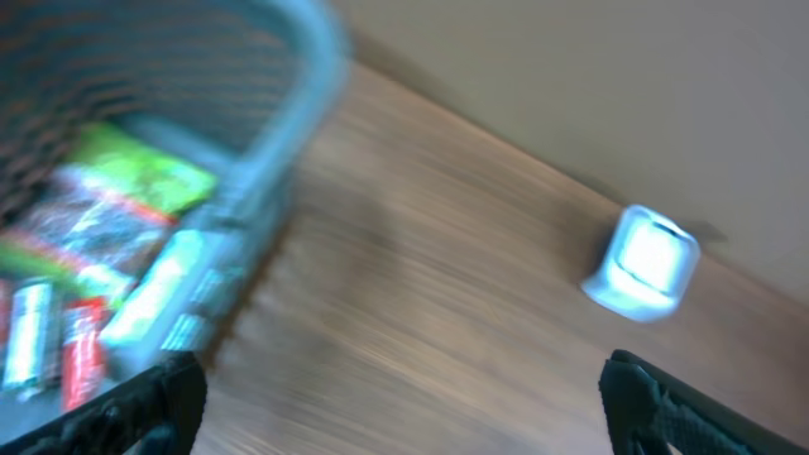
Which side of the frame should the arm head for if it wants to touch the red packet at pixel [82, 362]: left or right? left
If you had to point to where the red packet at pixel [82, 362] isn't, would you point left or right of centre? right
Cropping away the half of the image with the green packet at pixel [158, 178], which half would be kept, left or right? right
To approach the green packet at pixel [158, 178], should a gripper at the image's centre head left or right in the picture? left
